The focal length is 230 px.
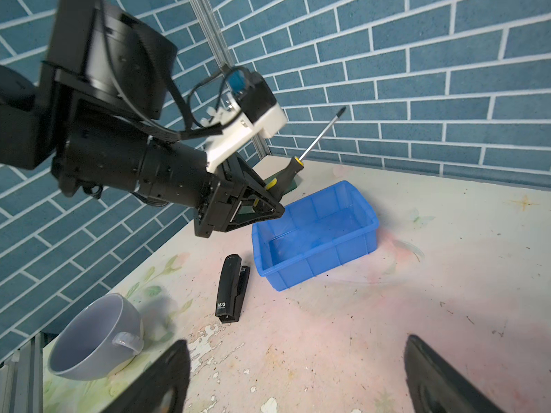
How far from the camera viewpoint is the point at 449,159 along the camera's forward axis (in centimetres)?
43.6

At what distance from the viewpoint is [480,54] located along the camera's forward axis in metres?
0.319

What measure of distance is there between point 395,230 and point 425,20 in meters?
0.303

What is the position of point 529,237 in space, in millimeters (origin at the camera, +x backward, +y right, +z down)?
(-294, 351, 40)

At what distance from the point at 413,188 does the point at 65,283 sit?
31.57 inches

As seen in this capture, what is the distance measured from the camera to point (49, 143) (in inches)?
6.77

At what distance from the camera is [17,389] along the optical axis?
45.6cm

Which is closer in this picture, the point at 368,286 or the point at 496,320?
the point at 496,320

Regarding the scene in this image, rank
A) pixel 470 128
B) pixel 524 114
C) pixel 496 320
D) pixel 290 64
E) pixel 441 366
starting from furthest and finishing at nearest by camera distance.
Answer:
pixel 290 64 → pixel 470 128 → pixel 524 114 → pixel 496 320 → pixel 441 366

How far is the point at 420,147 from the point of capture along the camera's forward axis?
46.1 centimetres

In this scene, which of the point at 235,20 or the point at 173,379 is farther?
the point at 235,20

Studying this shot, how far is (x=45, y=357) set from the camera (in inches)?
20.21

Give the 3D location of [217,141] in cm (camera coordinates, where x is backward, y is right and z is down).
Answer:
(-21.9, -5.1, -5.5)

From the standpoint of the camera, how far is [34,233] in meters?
0.527

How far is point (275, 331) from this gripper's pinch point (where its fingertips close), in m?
0.278

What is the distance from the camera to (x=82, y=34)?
0.526 ft

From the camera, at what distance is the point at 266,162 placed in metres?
0.774

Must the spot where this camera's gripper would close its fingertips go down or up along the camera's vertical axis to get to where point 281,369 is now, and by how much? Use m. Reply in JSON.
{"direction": "down", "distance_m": 0.149}

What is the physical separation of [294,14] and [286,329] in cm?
54.7

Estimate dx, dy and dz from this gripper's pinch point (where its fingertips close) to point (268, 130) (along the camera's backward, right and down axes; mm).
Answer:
(-125, -11, -118)

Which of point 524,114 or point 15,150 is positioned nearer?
point 15,150

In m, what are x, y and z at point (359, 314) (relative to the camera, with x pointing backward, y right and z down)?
(-0.312, 0.118, 0.141)

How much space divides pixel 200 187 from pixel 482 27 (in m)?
0.415

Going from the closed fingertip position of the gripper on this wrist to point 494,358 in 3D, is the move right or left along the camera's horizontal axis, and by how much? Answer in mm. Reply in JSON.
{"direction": "right", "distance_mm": 227}

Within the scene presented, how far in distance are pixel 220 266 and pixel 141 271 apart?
0.795 ft

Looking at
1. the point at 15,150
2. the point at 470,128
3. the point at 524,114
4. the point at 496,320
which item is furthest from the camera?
the point at 470,128

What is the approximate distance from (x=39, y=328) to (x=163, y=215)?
0.349 metres
